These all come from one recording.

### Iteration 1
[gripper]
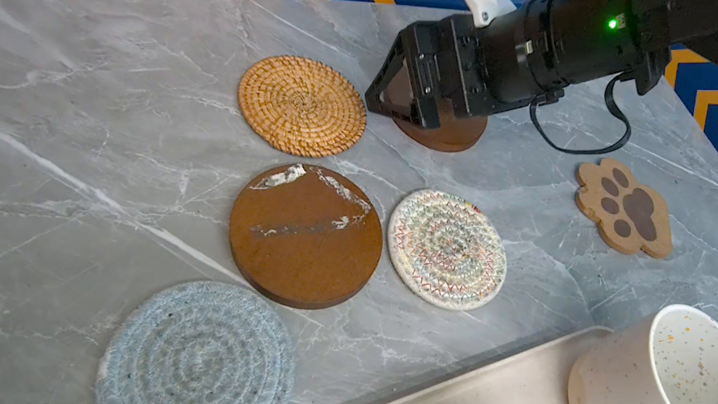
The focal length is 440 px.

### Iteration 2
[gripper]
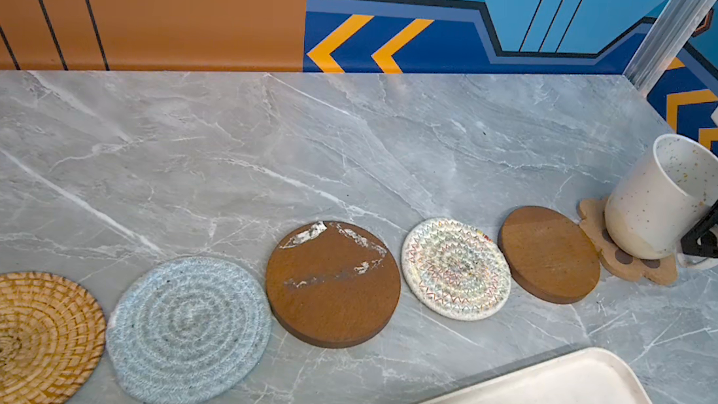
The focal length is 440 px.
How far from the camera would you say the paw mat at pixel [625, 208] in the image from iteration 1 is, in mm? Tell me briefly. Somewhere near 477 mm.
